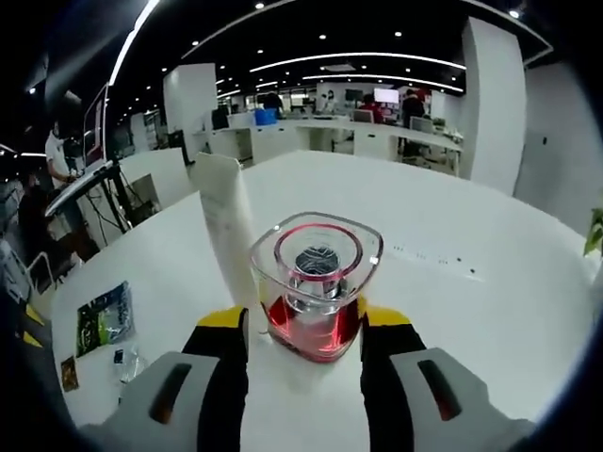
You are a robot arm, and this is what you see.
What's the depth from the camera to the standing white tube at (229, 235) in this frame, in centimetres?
10.6 cm
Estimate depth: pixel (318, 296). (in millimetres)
91 mm
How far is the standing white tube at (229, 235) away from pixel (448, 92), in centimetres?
620.7 cm
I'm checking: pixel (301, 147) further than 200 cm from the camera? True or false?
True
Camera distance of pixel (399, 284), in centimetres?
23.7 cm
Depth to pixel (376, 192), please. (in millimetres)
484 mm
